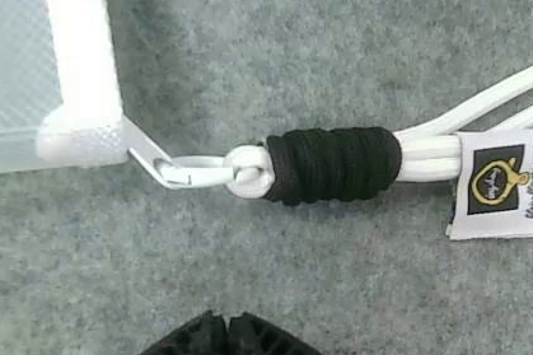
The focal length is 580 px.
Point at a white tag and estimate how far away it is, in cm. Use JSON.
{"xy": [510, 167], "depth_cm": 14.8}
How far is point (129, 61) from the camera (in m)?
0.14
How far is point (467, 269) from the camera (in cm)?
15.6
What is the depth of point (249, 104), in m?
0.15
